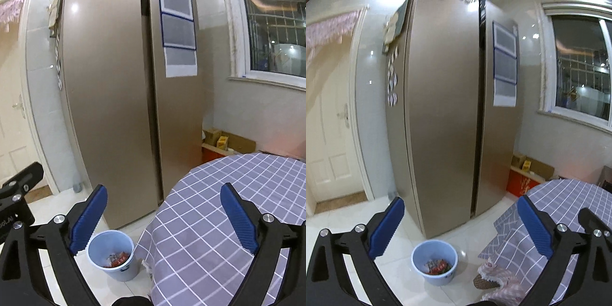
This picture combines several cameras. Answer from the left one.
**Question:** Does the camera see the checked cloth near (202, 225) at a greater distance than the surface at (88, 163)? Answer yes or no.
**Answer:** No.

**Question:** I need the actual distance from the checked cloth near (202, 225) to the surface at (186, 44), not the on-screen one. Tell me briefly.
**Answer:** Around 99.9 cm, point to point.

**Question:** Work out whether the surface at (216, 48) or the surface at (175, 246) is the more distant one. Answer in a sentence.
**Answer:** I'd go with the surface at (216, 48).

**Question:** depth from camera for the surface at (186, 44)
Tell me briefly.
**Answer:** Approximately 84.1 cm.

**Question:** Are the camera and the surface at (272, 203) more than 70 cm apart? Answer yes or no.
**Answer:** No.

